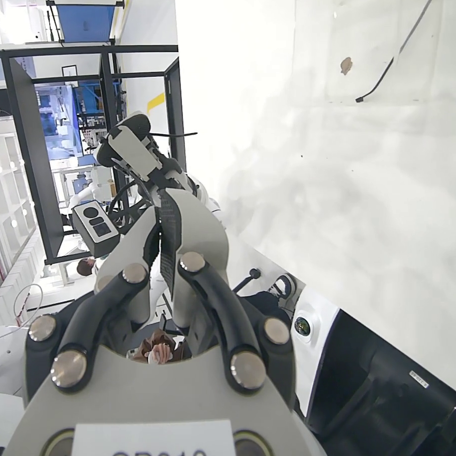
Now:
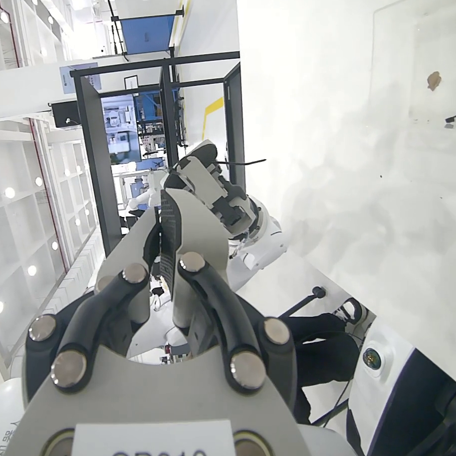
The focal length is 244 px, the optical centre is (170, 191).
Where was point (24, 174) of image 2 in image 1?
out of view
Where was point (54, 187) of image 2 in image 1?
out of view
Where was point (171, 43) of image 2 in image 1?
[112, 35]
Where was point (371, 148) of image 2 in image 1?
[292, 129]
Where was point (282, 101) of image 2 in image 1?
[217, 88]
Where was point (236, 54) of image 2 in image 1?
[175, 48]
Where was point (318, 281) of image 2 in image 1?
[255, 262]
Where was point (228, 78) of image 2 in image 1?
[168, 72]
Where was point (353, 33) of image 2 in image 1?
[277, 22]
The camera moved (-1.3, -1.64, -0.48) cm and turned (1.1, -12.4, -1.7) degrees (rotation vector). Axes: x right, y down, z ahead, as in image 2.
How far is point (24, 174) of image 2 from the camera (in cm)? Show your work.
Match in image 1: out of view, so can't triangulate
Depth by eye ≈ 427.6 cm
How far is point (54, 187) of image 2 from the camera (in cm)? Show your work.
Match in image 1: out of view, so can't triangulate
Depth by eye ≈ 459.3 cm
